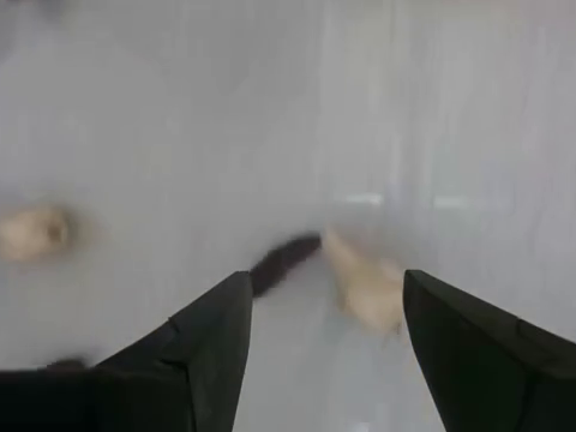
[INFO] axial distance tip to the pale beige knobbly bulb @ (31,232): 5.2 inches
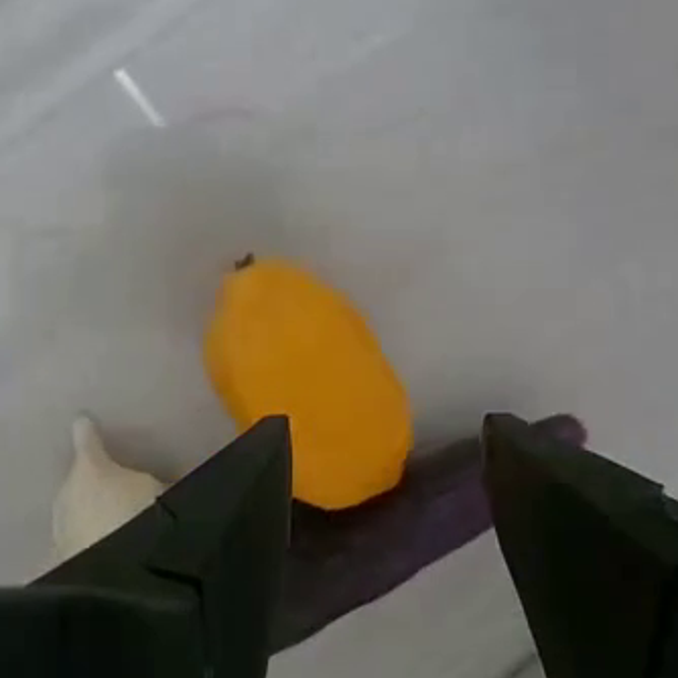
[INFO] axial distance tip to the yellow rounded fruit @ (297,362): 2.4 inches
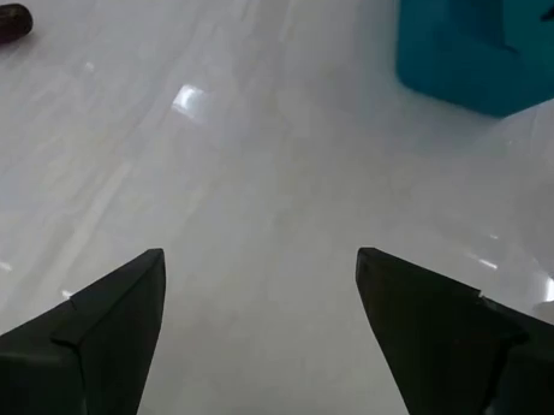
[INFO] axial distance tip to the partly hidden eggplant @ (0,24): 6.7 inches
